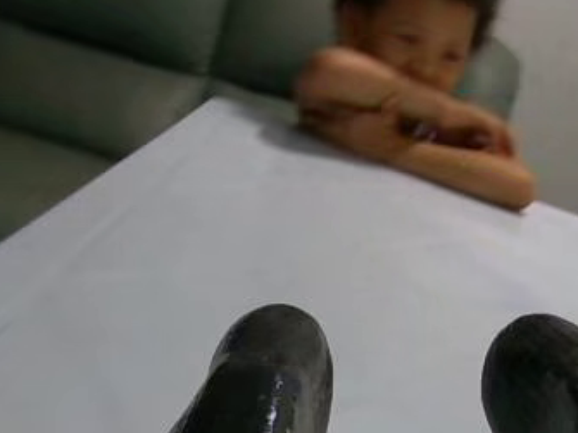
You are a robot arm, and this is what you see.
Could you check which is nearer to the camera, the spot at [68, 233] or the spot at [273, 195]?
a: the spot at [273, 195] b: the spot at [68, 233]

b

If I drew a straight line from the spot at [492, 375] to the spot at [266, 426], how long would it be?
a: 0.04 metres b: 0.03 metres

a

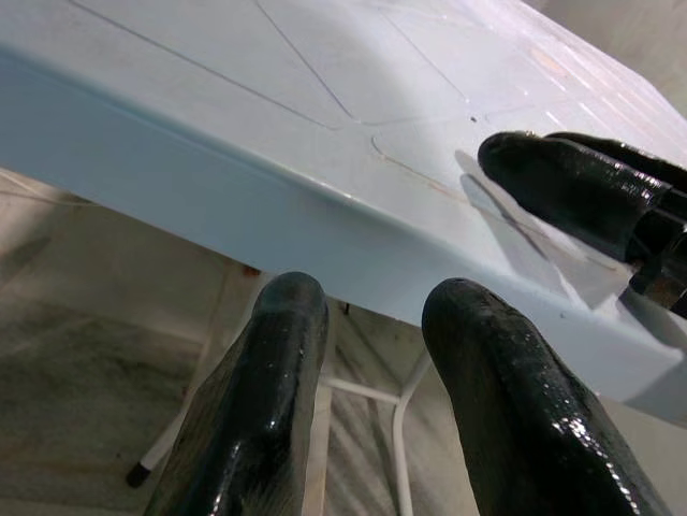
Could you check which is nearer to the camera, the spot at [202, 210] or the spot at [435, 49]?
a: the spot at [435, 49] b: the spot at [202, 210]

b

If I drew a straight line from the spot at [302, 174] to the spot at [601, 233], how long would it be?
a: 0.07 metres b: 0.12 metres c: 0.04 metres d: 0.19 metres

b

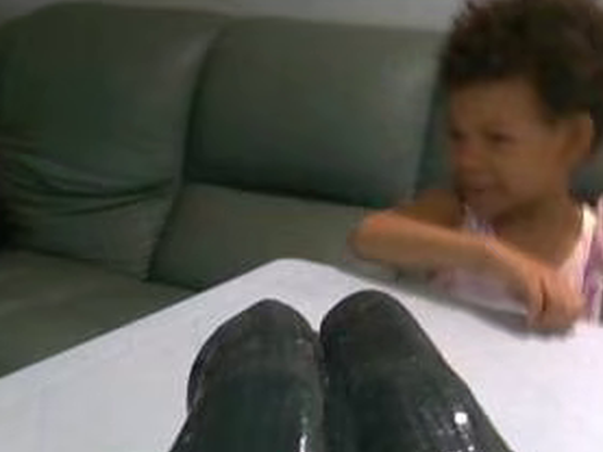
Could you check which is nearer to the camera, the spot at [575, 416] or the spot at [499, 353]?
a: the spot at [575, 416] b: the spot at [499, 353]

a

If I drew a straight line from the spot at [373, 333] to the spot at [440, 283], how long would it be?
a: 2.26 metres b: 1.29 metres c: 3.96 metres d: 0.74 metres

d

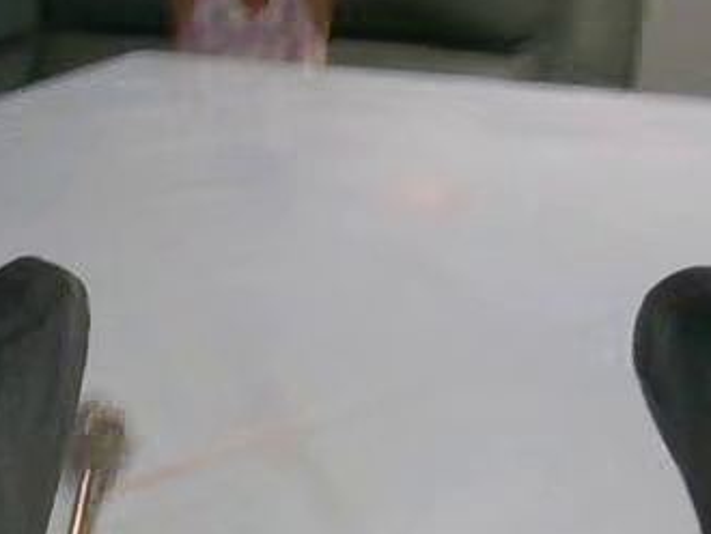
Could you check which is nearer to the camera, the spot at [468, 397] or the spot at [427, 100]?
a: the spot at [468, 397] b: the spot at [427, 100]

a

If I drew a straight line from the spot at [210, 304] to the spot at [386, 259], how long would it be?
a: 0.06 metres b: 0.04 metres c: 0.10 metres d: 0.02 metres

c

